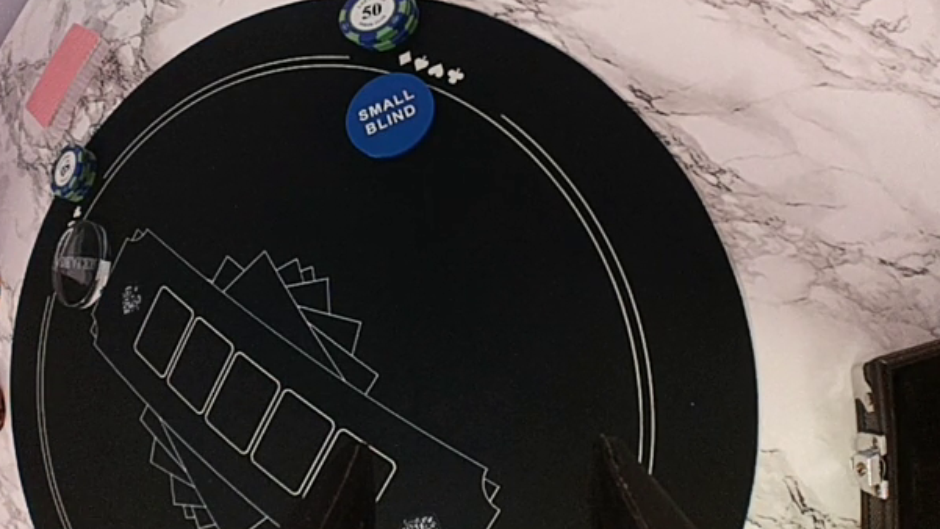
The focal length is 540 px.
<question>Do we move right or left to line up with the blue small-blind disc near 390,113?
[A] right [B] left</question>
<answer>B</answer>
<question>If we only count the gripper's forward direction, how far is the blue small-blind disc near 390,113 from the fingertips?
[A] 20.5 cm [B] 11.7 cm</question>
<answer>A</answer>
<question>What is the up/down distance the TCP must travel in the tool frame to align with the blue small-blind disc near 390,113?</question>
<answer>up 0.5 cm</answer>
